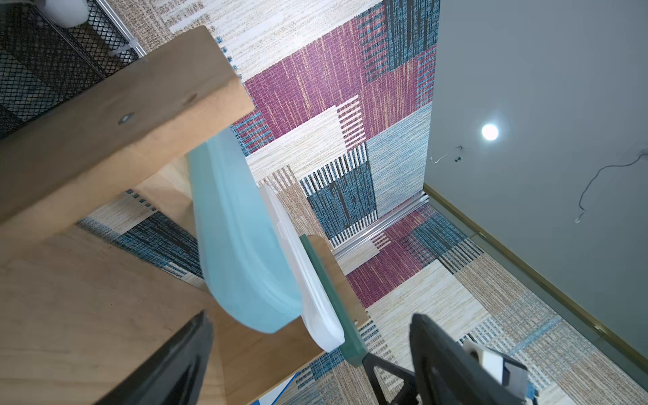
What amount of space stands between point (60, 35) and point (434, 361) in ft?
1.444

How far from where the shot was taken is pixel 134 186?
9.7 centimetres

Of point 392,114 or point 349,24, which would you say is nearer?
point 349,24

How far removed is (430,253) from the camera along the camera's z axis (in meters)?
0.823

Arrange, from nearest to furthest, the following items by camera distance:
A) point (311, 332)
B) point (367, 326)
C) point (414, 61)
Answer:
point (311, 332) → point (414, 61) → point (367, 326)

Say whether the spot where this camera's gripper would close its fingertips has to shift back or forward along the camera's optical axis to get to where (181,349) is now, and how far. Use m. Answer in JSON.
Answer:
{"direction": "back", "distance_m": 0.021}

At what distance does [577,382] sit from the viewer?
53.8 centimetres

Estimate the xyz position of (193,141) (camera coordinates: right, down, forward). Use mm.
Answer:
(-52, -22, 98)

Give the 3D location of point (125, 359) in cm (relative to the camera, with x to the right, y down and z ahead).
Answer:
(-21.7, 17.7, 26.1)

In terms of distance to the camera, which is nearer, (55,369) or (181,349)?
(181,349)

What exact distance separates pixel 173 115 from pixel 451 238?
36.83 inches

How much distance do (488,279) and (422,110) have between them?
53.2 centimetres

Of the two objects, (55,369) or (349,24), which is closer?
(55,369)

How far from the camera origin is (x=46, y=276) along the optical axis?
23.4cm

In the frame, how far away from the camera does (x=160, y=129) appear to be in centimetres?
9.1

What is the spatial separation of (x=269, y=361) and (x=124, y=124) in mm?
411

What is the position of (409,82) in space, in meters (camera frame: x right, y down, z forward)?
(0.238, -0.265, 0.559)

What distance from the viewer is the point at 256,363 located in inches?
15.60

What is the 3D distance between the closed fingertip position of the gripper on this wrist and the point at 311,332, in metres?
0.121

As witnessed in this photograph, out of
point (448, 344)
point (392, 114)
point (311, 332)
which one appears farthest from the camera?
point (392, 114)

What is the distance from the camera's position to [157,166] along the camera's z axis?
0.097m

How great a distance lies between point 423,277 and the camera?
31.06 inches

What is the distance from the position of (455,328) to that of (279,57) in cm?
81.6

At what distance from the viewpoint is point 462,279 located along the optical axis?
73.6 centimetres

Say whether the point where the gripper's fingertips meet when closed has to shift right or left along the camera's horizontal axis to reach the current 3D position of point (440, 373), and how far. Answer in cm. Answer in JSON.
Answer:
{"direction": "right", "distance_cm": 4.3}

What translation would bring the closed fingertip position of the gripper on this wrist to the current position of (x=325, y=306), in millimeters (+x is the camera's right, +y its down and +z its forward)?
(11, 49, 124)

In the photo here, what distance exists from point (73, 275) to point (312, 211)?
1.694 feet
